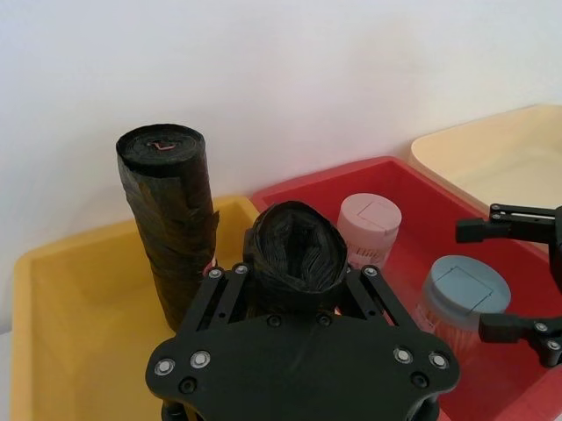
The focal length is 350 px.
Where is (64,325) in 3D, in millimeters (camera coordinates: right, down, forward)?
(-162, 90, 255)

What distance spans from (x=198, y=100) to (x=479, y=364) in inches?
11.52

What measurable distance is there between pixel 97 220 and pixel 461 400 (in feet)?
0.965

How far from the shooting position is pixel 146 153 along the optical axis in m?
0.177

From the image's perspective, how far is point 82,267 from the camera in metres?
0.261

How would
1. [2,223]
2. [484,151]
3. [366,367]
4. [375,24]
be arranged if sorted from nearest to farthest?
1. [366,367]
2. [2,223]
3. [375,24]
4. [484,151]

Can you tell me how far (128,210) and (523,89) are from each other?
53.1 centimetres

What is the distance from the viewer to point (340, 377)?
0.320 feet

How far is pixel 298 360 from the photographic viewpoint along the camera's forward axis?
0.103m

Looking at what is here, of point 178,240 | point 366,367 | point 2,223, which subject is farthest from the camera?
point 2,223

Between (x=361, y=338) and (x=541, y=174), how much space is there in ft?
1.779

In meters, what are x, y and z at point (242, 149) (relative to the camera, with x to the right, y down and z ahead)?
(-0.035, -0.050, 0.309)

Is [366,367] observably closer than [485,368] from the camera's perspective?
Yes

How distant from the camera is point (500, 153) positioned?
512 millimetres

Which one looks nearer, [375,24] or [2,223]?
[2,223]

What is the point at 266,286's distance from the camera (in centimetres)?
13.2

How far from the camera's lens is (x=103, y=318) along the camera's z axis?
0.271 metres

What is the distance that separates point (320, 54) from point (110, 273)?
249mm

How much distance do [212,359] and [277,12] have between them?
0.243 metres

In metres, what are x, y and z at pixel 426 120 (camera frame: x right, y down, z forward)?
(0.169, -0.099, 0.404)

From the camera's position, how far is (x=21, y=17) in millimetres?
193

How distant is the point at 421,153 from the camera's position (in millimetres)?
396

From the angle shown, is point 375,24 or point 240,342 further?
point 375,24
